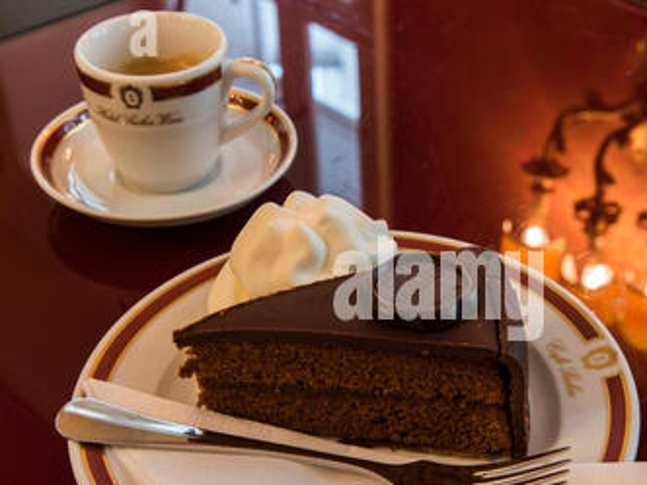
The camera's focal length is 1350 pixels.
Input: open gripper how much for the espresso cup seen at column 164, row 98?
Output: Close to 2.6 inches.
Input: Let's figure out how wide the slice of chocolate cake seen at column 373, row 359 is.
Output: It's about 2.4 inches across.
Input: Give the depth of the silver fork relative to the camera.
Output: Depth: 17.6 inches.
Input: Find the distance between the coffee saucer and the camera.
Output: Around 21.9 inches.
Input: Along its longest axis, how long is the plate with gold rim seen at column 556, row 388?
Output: I'd guess 7.7 inches.
